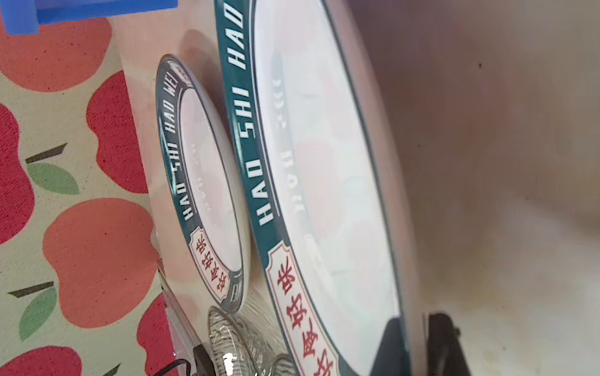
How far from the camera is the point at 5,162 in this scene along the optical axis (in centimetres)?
68.8

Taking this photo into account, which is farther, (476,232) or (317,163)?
(317,163)

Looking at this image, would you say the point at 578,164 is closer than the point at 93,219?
Yes

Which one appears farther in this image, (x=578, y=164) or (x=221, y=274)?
(x=221, y=274)

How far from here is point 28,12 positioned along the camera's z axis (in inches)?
9.10

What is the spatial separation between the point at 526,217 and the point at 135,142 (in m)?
0.708

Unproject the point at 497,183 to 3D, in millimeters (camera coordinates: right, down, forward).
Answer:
(55, 0, 116)

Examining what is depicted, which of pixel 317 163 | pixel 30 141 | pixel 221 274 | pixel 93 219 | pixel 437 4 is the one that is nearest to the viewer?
pixel 437 4

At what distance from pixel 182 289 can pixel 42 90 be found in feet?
1.025

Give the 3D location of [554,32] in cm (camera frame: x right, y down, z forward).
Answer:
(5.7, -3.2, 8.5)

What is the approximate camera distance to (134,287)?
818 millimetres

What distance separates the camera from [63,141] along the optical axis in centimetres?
70.7

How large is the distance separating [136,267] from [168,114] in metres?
0.455

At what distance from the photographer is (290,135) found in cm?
20.3

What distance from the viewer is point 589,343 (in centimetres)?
10.6

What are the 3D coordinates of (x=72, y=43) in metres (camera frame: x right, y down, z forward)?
(-0.301, -0.192, 0.674)

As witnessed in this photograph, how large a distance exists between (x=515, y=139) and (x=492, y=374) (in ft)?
0.257

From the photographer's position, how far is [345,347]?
18.2 cm

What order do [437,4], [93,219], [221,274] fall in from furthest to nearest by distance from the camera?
[93,219], [221,274], [437,4]

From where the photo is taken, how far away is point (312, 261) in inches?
8.16

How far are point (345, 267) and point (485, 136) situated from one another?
0.088 metres

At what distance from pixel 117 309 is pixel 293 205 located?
26.52 inches

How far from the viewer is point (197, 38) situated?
0.329 m
